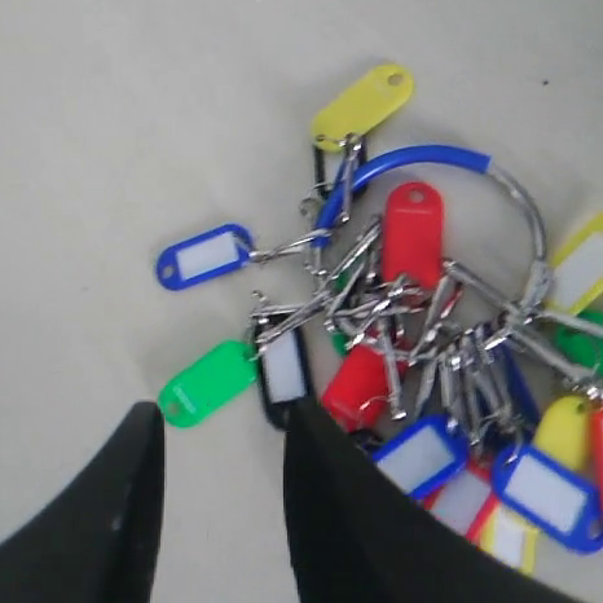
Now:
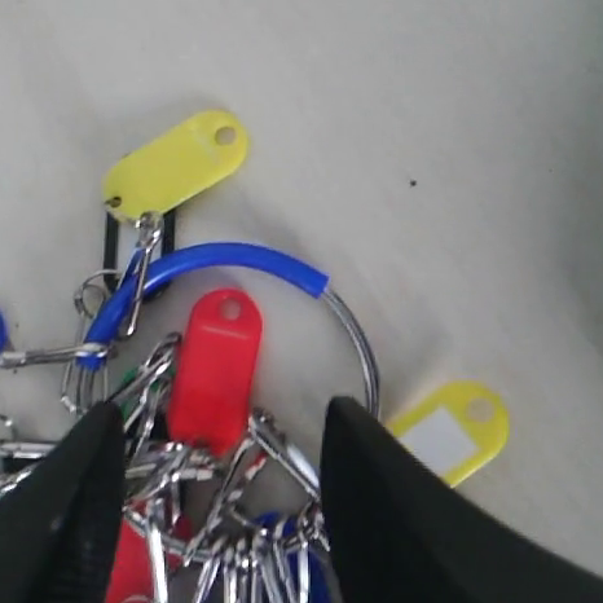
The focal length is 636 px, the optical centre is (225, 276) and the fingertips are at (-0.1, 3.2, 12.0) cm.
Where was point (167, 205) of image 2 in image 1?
[360, 130]
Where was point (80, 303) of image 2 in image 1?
[304, 211]
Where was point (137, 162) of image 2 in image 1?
[333, 108]
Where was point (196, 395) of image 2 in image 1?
[400, 255]
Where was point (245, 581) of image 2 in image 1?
[457, 375]
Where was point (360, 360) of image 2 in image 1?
[524, 212]
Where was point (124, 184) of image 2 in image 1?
[325, 125]
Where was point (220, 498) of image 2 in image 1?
[430, 319]
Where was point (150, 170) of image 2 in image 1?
[344, 110]
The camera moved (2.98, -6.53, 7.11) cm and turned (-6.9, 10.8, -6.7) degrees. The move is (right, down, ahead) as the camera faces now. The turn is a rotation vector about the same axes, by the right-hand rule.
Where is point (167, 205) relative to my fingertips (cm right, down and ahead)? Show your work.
In image 1: (360, 130)
Lens distortion: small
Corrected for the turn = (360, 130) rotated by (6.9, -10.8, 6.7) degrees = (261, 62)
Disparity in y = 62 - 205 = -143 px
Pixels from centre = 62 - 276 = -214 px
Depth = (focal length * move down - pixels from centre * move ahead) / disparity = (636 * (-6.53) - (-214) * 7.11) / (-143) = (-4153.08 - (-1521.54)) / (-143) = -2631.54 / (-143) = 18.4 cm
Right of the camera = (x - centre x) * depth / focal length = (167 - 225) * 18.4 / 636 = -1.7 cm
Down from the camera = (y - centre y) * depth / focal length = (205 - 276) * 18.4 / 636 = -2.1 cm
Offset = (right, down, depth) - fingertips = (-1.7, -2.1, 18.4) - (-0.1, 3.2, 12.0) = (-1.6, -5.3, 6.4) cm
Between the fingers? no
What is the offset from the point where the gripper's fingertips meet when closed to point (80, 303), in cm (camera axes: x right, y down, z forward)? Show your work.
In image 1: (304, 211)
Lens distortion: small
Corrected for the turn = (304, 211) rotated by (6.9, -10.8, 6.7) degrees = (196, 136)
Disparity in y = 136 - 303 = -167 px
Pixels from centre = 136 - 276 = -140 px
Depth = (focal length * move down - pixels from centre * move ahead) / disparity = (636 * (-6.53) - (-140) * 7.11) / (-167) = (-4153.08 - (-995.4)) / (-167) = -3157.68 / (-167) = 18.9 cm
Right of the camera = (x - centre x) * depth / focal length = (80 - 225) * 18.9 / 636 = -4.3 cm
Down from the camera = (y - centre y) * depth / focal length = (303 - 276) * 18.9 / 636 = 0.8 cm
Offset = (right, down, depth) - fingertips = (-4.3, 0.8, 18.9) - (-0.1, 3.2, 12.0) = (-4.2, -2.4, 6.9) cm
Between the fingers? no
